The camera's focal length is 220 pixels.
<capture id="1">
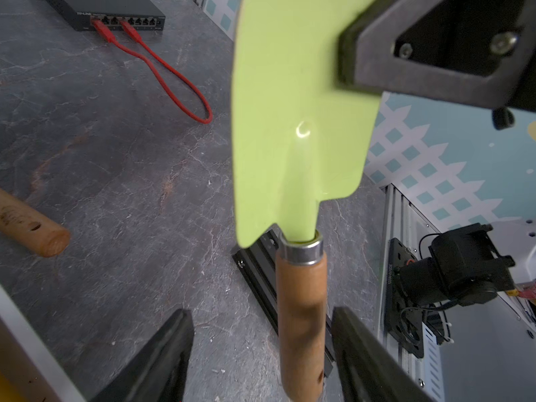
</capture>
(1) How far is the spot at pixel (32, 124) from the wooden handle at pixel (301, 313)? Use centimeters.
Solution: About 29.9 centimetres.
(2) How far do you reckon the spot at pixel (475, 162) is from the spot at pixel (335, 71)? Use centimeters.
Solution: About 67.5 centimetres.
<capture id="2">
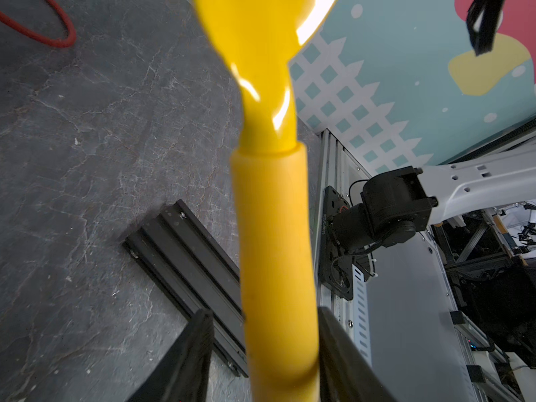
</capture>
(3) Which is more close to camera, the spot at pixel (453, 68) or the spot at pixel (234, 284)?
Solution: The spot at pixel (234, 284).
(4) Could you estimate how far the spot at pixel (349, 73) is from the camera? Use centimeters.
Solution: About 52.1 centimetres.
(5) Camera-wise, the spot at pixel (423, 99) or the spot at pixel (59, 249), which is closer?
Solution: The spot at pixel (59, 249).
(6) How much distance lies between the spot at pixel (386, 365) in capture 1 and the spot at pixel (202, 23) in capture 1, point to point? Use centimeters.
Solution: About 66.9 centimetres.
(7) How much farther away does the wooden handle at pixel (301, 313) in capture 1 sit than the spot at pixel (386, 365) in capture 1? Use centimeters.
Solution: About 2.4 centimetres.
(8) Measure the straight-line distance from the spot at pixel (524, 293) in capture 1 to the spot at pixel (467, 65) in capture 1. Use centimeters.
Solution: About 102.3 centimetres.
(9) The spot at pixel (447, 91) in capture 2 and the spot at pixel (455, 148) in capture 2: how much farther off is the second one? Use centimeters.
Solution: About 7.8 centimetres.
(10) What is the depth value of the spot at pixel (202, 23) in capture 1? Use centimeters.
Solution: About 52.6 centimetres.
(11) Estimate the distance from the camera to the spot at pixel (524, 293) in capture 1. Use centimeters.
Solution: About 73.6 centimetres.
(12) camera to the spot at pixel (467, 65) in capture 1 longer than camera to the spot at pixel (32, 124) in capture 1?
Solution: No.
